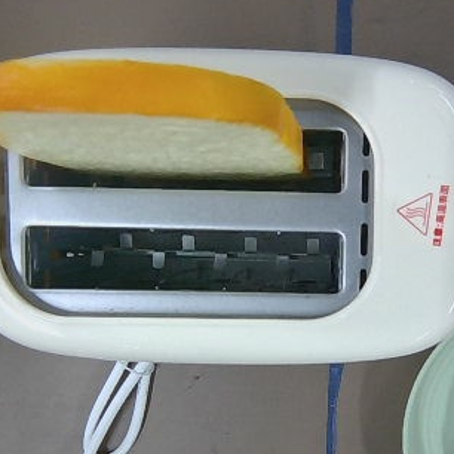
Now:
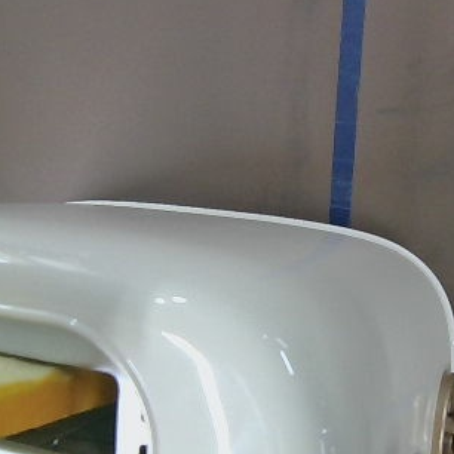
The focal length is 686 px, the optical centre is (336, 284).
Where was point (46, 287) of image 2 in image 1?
[302, 74]
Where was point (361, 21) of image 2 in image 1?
out of view
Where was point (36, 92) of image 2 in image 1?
[70, 12]
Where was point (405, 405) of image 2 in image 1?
hidden
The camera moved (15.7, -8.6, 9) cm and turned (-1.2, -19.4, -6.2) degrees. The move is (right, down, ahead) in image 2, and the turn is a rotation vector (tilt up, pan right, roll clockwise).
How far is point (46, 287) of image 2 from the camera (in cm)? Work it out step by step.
Match in image 1: (302, 74)
Lens distortion: small
Without the rotation = (302, 74) rotated by (1.2, 19.4, 6.2) degrees = (566, 58)
Disparity in x = 566 − 46 = 520 px
Pixels from centre = 566 − 336 = 230 px
Depth = (focal length × move right − pixels from centre × move ahead) ÷ disparity = (686 × 15.7 − 230 × 9) ÷ 520 = (10770.2 − 2070) ÷ 520 = 8700.2 ÷ 520 = 16.7 cm
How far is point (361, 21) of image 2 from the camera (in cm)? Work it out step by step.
Match in image 1: out of view, so can't triangulate
Depth ≈ 29.1 cm
